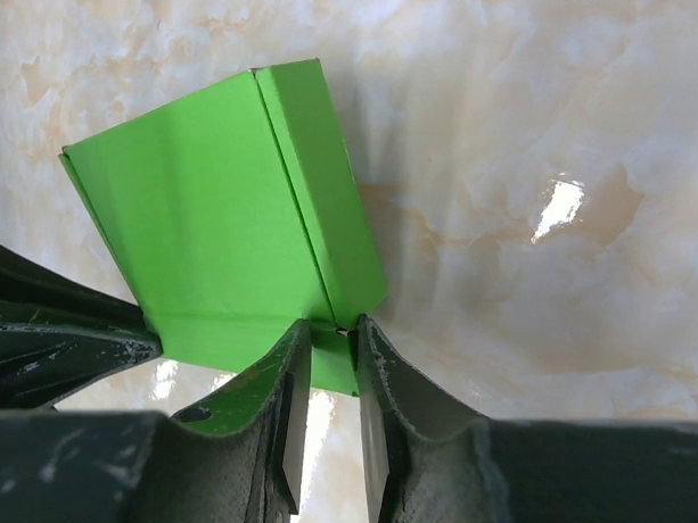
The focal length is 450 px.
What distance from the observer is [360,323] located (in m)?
0.14

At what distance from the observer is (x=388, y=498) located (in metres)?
0.07

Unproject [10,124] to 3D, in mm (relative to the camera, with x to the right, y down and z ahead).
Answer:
(-253, -103, 329)

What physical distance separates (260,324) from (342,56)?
10.2cm

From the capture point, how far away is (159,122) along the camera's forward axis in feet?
0.50

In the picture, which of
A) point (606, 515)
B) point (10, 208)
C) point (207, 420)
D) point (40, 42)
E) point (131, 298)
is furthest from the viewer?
point (10, 208)

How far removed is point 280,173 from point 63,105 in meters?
0.23

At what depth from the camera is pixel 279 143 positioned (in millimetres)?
128

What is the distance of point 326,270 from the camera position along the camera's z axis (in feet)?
0.46

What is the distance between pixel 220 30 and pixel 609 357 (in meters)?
0.19

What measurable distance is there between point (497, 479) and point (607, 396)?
115 mm

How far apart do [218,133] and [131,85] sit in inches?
5.30

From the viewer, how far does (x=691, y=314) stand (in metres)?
0.11

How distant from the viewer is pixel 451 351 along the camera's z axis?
15.1 cm

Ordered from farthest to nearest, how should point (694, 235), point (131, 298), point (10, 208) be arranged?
point (10, 208)
point (131, 298)
point (694, 235)

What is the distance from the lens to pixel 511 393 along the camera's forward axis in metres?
0.14

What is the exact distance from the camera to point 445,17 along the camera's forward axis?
0.14 meters

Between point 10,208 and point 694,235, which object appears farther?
point 10,208

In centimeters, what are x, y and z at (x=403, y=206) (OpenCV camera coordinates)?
(1.9, -1.9, 15.4)

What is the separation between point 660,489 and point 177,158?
0.15 m

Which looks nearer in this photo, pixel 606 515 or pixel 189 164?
pixel 606 515

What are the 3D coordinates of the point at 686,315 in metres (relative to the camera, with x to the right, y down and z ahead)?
(0.086, 0.014, 0.113)

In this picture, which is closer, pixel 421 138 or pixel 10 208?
pixel 421 138
